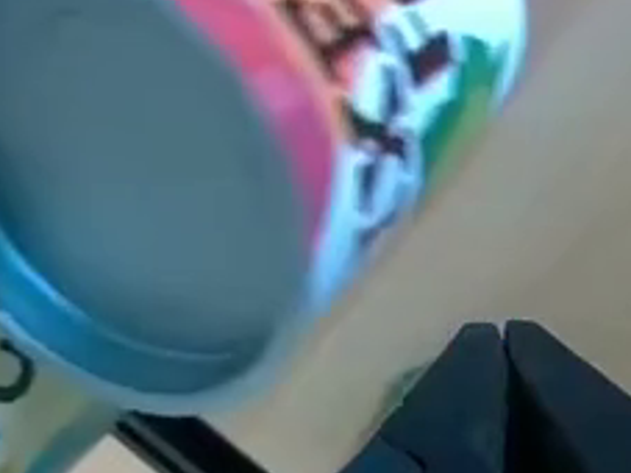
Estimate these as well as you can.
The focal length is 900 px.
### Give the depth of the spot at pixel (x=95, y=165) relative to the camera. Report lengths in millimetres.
Somewhere near 120 mm.

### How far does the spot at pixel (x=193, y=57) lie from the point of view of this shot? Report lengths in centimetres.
Approximately 10.1 cm.

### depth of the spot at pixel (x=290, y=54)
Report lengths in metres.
Estimated at 0.103 m.

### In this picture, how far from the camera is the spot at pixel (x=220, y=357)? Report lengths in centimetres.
It's 12.6 cm away.

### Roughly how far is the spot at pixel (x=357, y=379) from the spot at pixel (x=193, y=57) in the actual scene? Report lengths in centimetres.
The distance is about 14.3 cm.

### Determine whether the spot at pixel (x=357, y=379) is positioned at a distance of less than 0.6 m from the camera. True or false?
true

